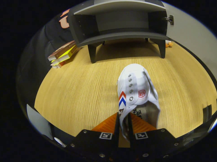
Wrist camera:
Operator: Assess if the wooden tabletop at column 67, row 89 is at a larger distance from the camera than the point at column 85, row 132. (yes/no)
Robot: Yes
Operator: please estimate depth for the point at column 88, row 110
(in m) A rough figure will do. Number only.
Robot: 0.19
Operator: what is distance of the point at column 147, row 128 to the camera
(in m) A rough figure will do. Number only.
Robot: 0.07
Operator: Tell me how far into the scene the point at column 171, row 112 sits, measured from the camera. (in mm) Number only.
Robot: 114
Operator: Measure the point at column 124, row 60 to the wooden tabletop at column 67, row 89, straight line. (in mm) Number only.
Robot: 261
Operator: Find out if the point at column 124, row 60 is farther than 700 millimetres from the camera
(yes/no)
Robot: No
